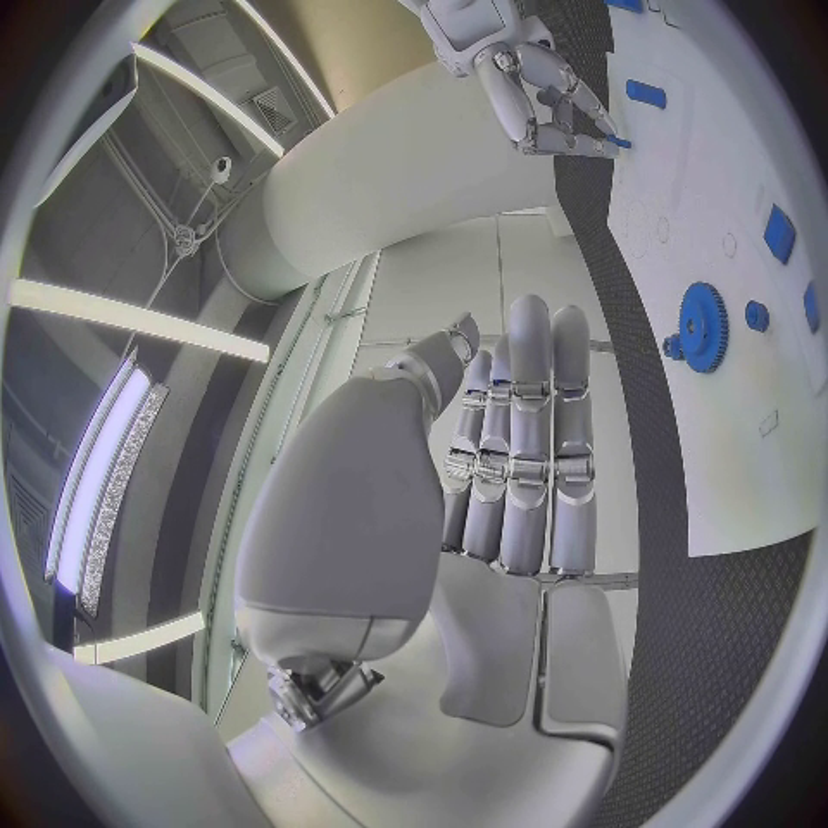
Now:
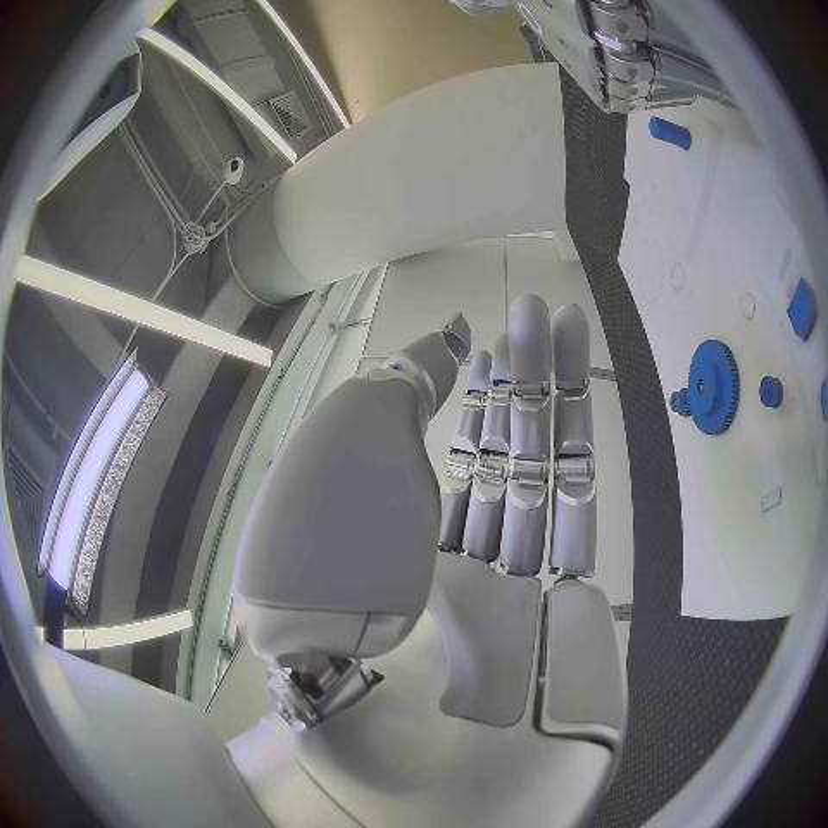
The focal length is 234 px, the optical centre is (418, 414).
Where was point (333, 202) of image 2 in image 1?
[323, 193]
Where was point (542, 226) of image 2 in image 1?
[533, 203]
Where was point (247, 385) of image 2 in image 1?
[246, 383]
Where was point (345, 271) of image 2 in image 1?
[338, 262]
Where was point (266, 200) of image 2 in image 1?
[255, 198]
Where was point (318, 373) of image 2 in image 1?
[316, 366]
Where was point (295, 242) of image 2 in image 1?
[287, 236]
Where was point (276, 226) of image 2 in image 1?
[267, 223]
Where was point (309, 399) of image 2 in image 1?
[308, 392]
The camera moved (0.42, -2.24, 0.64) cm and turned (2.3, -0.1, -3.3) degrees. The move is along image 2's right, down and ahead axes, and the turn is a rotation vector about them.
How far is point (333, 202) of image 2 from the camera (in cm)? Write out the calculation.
Same point in image 1: (323, 193)
Lens distortion: too large to triangulate
Estimated depth ≈ 99.6 cm
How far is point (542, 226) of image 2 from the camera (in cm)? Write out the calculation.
Same point in image 1: (533, 203)
Lens distortion: too large to triangulate
Estimated depth ≈ 88.8 cm
